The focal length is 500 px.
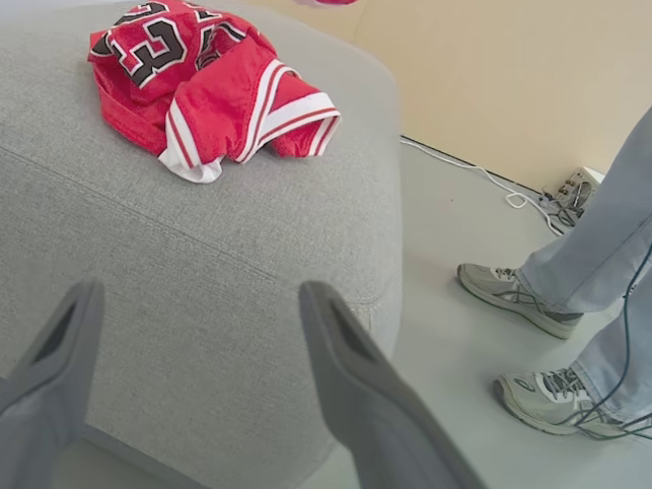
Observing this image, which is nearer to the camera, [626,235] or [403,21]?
[626,235]

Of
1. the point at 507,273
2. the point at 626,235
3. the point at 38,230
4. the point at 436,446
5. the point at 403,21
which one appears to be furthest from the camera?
the point at 403,21

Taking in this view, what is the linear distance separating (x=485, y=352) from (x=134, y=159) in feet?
2.701

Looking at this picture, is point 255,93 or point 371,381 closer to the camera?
point 371,381

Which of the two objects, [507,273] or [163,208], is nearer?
[163,208]

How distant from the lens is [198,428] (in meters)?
0.379

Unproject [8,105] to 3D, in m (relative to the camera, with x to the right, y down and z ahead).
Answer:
(-0.240, -0.108, 0.336)

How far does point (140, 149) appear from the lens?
356 mm

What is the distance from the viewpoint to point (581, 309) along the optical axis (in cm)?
111.0

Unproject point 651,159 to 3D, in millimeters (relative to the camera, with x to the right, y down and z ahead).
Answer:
(519, -139, 917)

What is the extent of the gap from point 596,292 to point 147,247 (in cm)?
97.4

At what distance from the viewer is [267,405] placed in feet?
1.199

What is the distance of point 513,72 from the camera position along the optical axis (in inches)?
67.03

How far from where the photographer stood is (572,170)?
1.869 m

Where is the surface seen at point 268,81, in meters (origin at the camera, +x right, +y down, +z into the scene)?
(-0.044, -0.127, 0.383)

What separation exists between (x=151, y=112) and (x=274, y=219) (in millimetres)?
128

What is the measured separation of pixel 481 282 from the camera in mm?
1146

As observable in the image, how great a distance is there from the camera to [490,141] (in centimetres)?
183.3

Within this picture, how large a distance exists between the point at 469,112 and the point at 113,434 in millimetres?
1643

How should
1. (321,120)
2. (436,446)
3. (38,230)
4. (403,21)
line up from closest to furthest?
(436,446)
(38,230)
(321,120)
(403,21)

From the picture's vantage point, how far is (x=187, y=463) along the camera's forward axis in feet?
1.315

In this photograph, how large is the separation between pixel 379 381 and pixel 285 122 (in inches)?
13.70

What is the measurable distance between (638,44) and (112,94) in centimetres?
173.3
